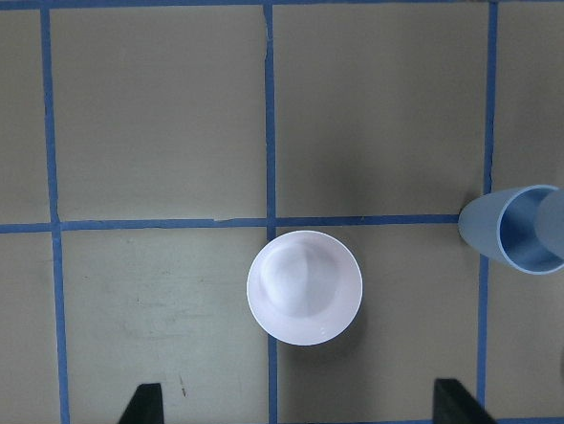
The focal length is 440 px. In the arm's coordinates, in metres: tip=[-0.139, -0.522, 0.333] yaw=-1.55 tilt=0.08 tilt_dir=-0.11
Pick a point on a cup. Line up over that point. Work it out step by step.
Cup: at (497, 222)
Going straight down, the gripper lands at: (271, 272)
Gap right in the picture ≈ 0.197 m
Gap up in the picture ≈ 0.052 m
Picture right, in the arm's axes = (cos(yaw), sin(yaw)) = (cos(-1.55), sin(-1.55)) = (0.021, -1.000)
Picture up, in the arm's axes = (-sin(yaw), cos(yaw)) = (1.000, 0.021)
Move = gap right × picture right + gap up × picture up = 0.197 × (0.021, -1.000) + 0.052 × (1.000, 0.021) = (0.056, -0.196) m
New position = tip + move = (-0.139, -0.522) + (0.056, -0.196) = (-0.083, -0.718) m
Distance to move = √(0.056² + (-0.196)²) = 0.204 m
Lined up before the move (within 0.02 m)? 0.204 ≥ 0.02, so no
